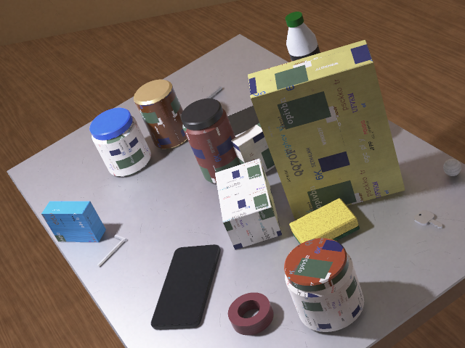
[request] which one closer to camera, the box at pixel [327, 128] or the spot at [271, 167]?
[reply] Of the two, the box at pixel [327, 128] and the spot at [271, 167], the one nearest the camera is the box at pixel [327, 128].
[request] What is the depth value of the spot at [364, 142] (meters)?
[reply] The picture puts the spot at [364, 142] at a depth of 1.20 m.
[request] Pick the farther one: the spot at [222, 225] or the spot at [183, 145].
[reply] In terms of distance to the camera, between the spot at [222, 225] and the spot at [183, 145] the larger belongs to the spot at [183, 145].
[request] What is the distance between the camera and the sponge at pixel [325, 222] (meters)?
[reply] The camera sees the sponge at pixel [325, 222] at a depth of 1.22 m.
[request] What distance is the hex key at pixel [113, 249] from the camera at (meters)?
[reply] Relative to the camera, the hex key at pixel [113, 249] sits at a depth of 1.36 m.
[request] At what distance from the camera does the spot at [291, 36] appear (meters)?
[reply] Along the camera's viewing axis, the spot at [291, 36] is 1.45 m out.
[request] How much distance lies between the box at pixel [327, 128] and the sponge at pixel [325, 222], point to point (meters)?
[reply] In the real scene, the box at pixel [327, 128] and the sponge at pixel [325, 222] are separated by 0.14 m, point to point.
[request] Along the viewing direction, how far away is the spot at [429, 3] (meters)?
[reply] From where the picture was taken, the spot at [429, 3] is about 3.21 m away.
